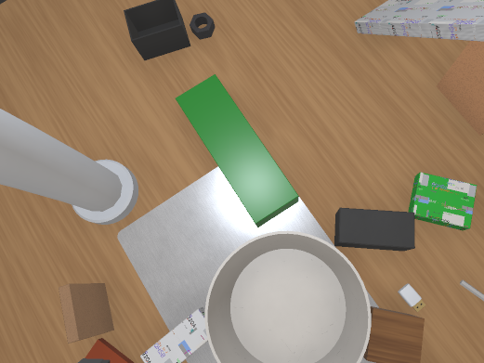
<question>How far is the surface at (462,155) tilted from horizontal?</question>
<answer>Around 0 degrees</answer>
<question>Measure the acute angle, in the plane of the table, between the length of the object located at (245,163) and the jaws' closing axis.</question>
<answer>Around 56 degrees</answer>
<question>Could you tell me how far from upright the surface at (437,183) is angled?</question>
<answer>Around 90 degrees</answer>
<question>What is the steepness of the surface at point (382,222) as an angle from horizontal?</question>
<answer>Around 0 degrees</answer>
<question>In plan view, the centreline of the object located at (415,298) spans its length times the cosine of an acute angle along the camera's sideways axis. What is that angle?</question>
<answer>Around 53 degrees</answer>
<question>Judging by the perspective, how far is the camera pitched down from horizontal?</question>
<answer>Around 73 degrees</answer>
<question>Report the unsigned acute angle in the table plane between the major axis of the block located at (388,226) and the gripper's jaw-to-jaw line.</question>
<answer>Around 3 degrees</answer>
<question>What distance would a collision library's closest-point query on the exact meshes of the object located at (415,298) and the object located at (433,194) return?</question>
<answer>Around 8.4 cm</answer>
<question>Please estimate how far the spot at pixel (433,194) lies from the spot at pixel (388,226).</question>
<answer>Around 8.4 cm</answer>
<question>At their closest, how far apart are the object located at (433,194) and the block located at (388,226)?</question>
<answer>Around 0.6 cm</answer>
